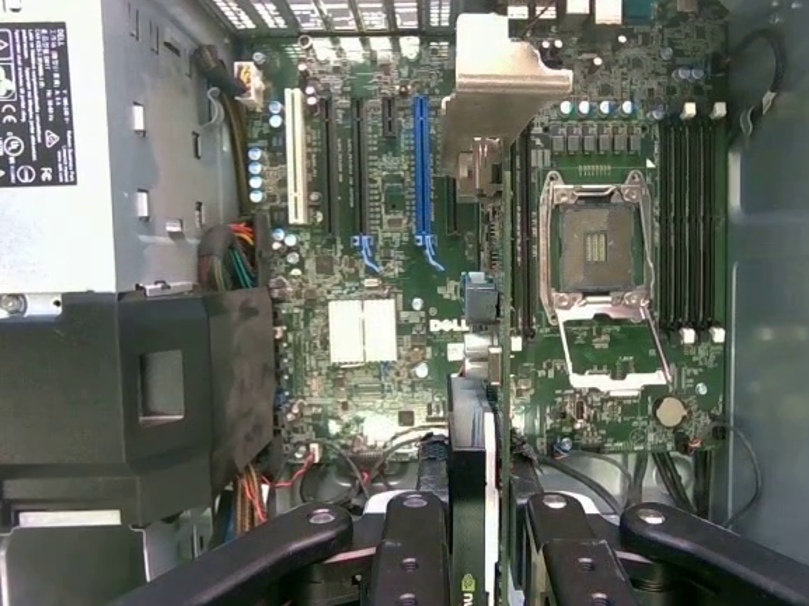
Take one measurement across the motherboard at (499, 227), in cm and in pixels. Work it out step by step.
True span ~ 30.1 cm
Endpoints: (272, 231), (723, 224)
Span in pixels = sqrt((723 - 272)**2 + (231 - 224)**2) = 451 px
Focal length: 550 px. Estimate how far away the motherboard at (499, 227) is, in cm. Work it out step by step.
Depth = focal length * true span / span in pixels = 550 * 30.1 / 451 = 36.7 cm
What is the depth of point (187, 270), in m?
0.286
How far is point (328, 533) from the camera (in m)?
0.093
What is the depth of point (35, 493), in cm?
23.2
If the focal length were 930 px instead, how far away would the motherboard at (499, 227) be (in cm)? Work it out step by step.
Depth = focal length * true span / span in pixels = 930 * 30.1 / 451 = 62.1 cm
